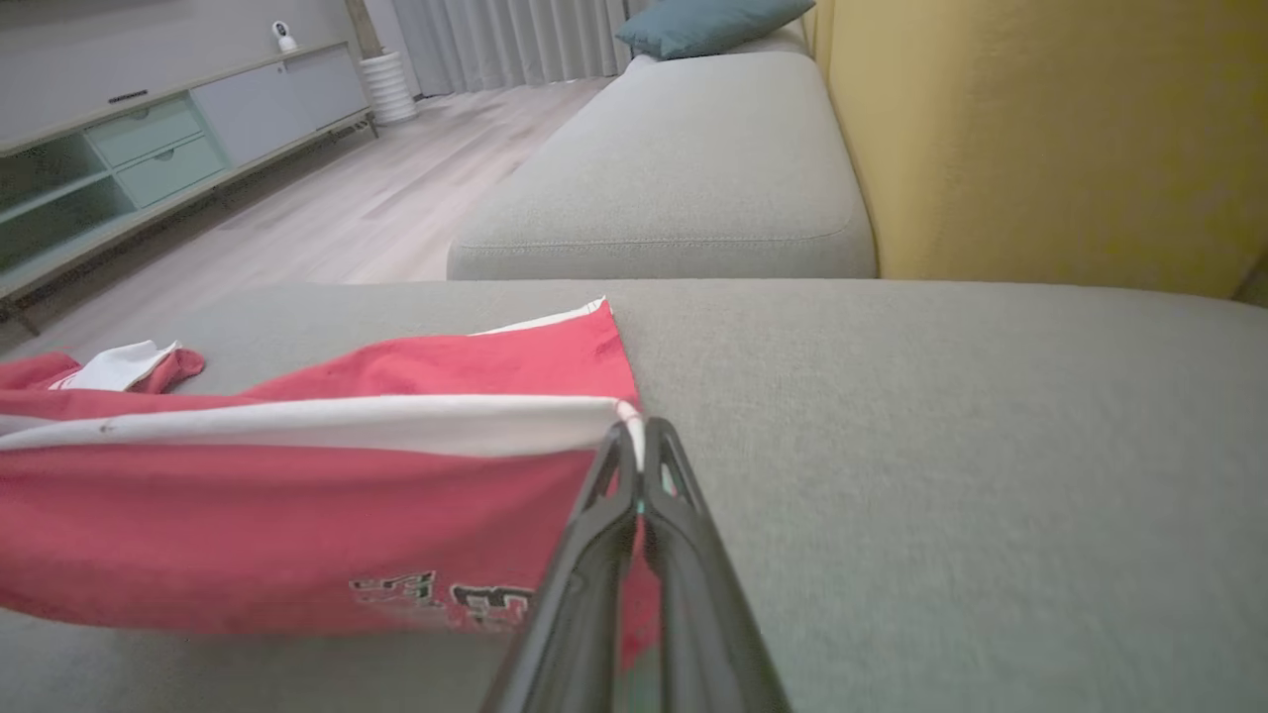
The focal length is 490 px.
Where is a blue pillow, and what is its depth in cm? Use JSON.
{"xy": [708, 25], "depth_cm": 135.9}
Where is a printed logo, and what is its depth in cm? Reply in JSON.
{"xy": [447, 594], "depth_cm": 17.5}
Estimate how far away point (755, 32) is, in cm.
140.1
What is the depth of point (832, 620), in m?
0.196
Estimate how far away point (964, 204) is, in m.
0.438
